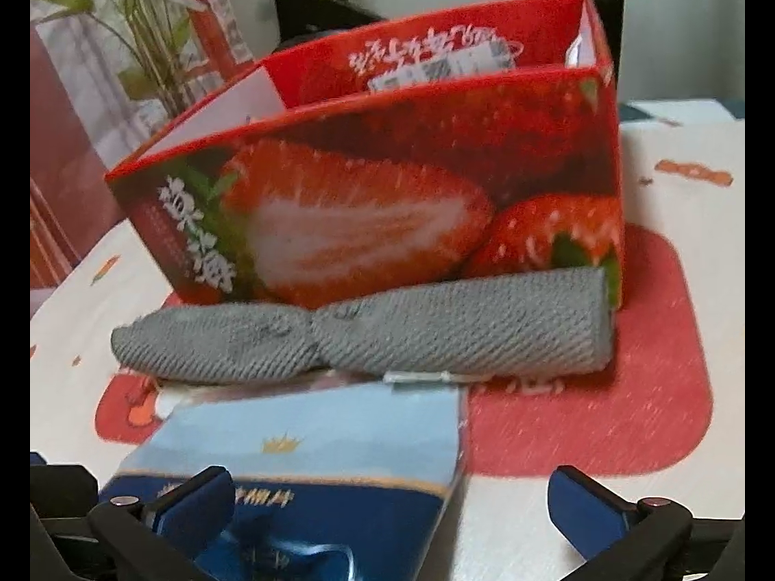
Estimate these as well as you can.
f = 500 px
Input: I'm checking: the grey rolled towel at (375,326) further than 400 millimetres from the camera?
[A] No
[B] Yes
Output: A
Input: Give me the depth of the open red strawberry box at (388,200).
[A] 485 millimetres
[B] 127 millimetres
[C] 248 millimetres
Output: C
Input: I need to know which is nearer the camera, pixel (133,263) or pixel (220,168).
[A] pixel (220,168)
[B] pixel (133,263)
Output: A
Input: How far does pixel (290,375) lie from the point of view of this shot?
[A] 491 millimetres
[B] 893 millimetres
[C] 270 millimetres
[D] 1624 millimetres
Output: C
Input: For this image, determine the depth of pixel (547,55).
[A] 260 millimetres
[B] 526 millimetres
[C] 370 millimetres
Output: C
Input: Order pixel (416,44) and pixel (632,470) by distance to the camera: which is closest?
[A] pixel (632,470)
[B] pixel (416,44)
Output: A
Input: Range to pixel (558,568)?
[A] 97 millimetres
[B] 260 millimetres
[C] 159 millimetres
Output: C
